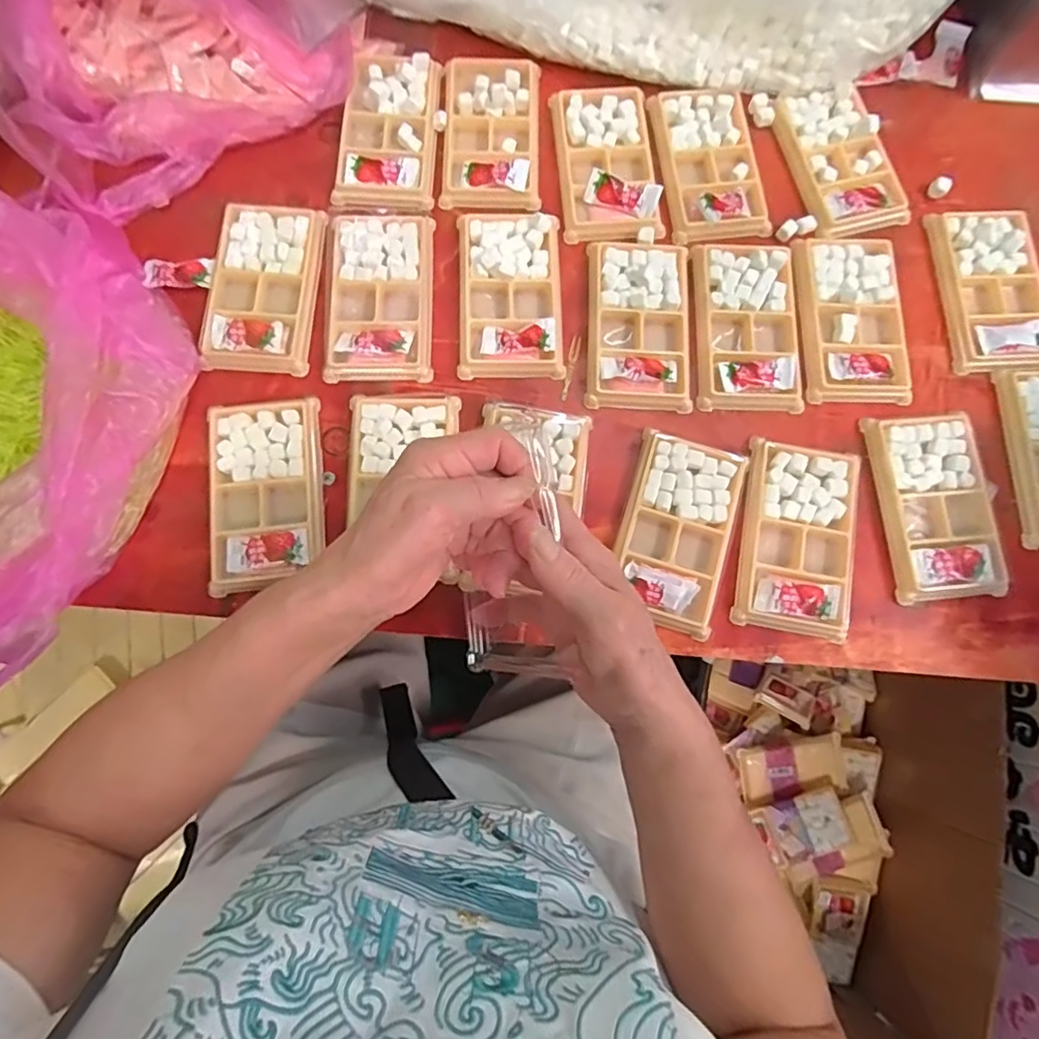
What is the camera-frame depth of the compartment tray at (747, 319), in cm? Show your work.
Edge pixels: (743, 244), (750, 411)
Real size parallel to the image plane ≈ 13.0 cm
Apparent size = √((750 - 743)² + (411 - 244)²) = 167 px
Focal length ≈ 590 px
Distance from the camera = focal length · real size / apparent size = 590 · 13.0 / 167 = 45.9 cm
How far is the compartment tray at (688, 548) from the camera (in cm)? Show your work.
Edge pixels: (701, 443), (658, 626)
Real size parallel to the image plane ≈ 13.4 cm
Apparent size = √((701 - 658)² + (626 - 443)²) = 188 px
Distance from the camera = focal length · real size / apparent size = 590 · 13.4 / 188 = 42.1 cm
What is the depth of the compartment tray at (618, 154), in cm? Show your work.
Edge pixels: (598, 88), (615, 241)
Real size parallel to the image plane ≈ 12.5 cm
Apparent size = √((615 - 598)² + (241 - 88)²) = 154 px
Distance from the camera = focal length · real size / apparent size = 590 · 12.5 / 154 = 47.9 cm
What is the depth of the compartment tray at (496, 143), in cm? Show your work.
Edge pixels: (490, 58), (489, 210)
Real size parallel to the image plane ≈ 12.5 cm
Apparent size = √((490 - 489)² + (210 - 58)²) = 152 px
Distance from the camera = focal length · real size / apparent size = 590 · 12.5 / 152 = 48.5 cm
